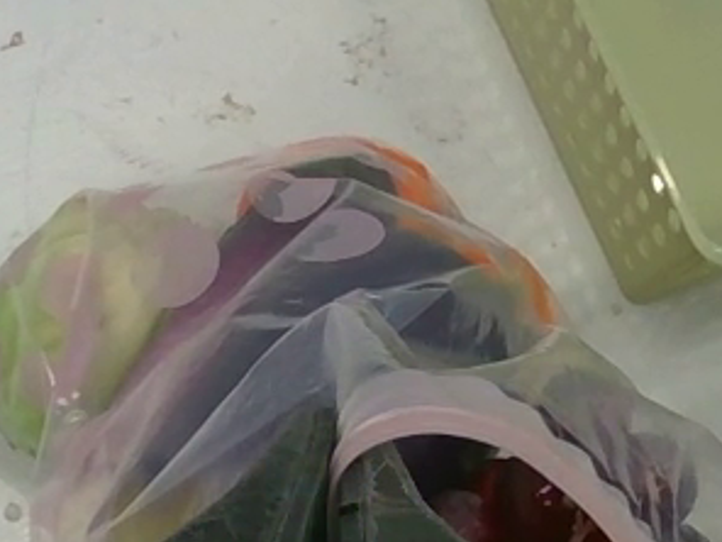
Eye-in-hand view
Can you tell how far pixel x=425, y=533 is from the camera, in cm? About 9.7 centimetres.
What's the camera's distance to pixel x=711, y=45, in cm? About 50.9 centimetres.
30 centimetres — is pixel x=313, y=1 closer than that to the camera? No.
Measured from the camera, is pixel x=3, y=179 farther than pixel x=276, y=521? Yes.
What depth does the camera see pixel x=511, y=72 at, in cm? About 48.7 centimetres.
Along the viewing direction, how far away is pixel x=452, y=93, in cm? About 47.9 centimetres.
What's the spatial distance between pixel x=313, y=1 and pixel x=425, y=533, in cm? About 41.3 centimetres.
